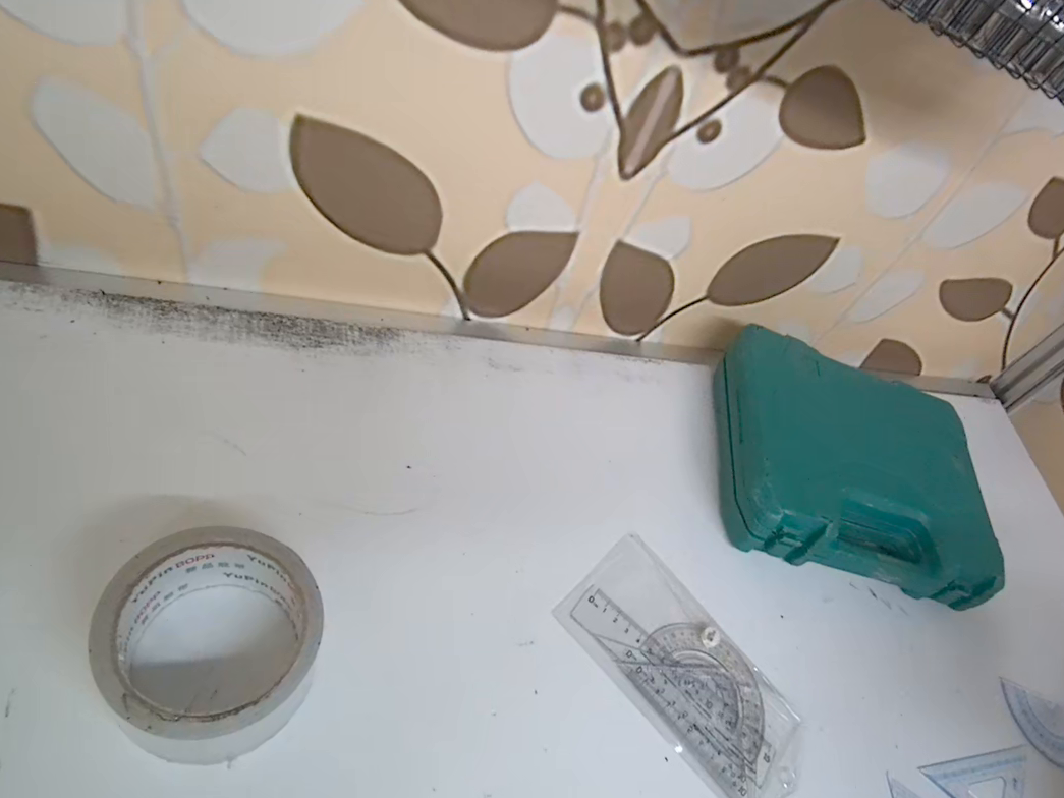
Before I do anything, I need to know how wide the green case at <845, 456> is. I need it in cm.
About 24.4 centimeters across.
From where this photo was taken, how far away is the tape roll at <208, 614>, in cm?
Around 36.0 centimeters.
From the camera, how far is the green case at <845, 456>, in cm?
The green case at <845, 456> sits about 54.8 centimeters away.
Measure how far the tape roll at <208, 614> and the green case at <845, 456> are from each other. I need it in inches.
approx 17.9 inches
